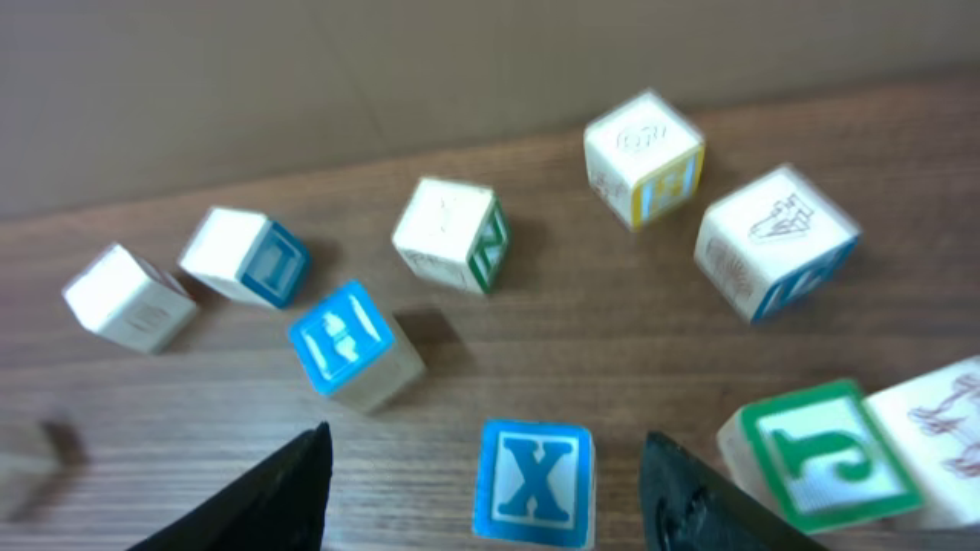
Q: Which direction, right or left, must x grow across the image so that the small wooden cube at (645,144) gets a larger x than the pale wooden cube at (127,299)?
A: Right.
Q: Does moving the pale wooden cube at (127,299) a short way to the right in the image take it farther from the blue-edged cube at (536,473)?
A: No.
Q: Which way should I slide the crop box to centre the small wooden cube at (645,144), right or left?
A: Right.
Q: If a loop walks image rows from top to bottom, which of the blue-edged cube at (536,473) or the pale wooden cube at (127,299) does it hit last?
A: The blue-edged cube.
Q: If the lens is focused on the pale wooden cube at (127,299), should I tell the photographer to turn the focus nearer or farther to sharpen the blue-edged cube at (536,473)?
A: Nearer.
